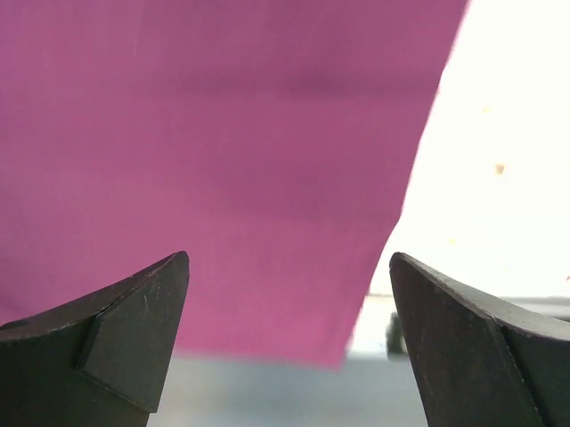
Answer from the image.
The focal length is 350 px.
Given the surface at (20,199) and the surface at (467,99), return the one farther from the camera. the surface at (20,199)
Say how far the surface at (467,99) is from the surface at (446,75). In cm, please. 2.2 cm
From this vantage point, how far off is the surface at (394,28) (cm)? 19.4 cm
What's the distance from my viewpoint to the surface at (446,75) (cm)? 20.8 cm
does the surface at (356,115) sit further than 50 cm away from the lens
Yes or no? no
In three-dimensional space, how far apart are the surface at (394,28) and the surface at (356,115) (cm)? 5.3 cm
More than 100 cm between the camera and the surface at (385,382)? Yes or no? no
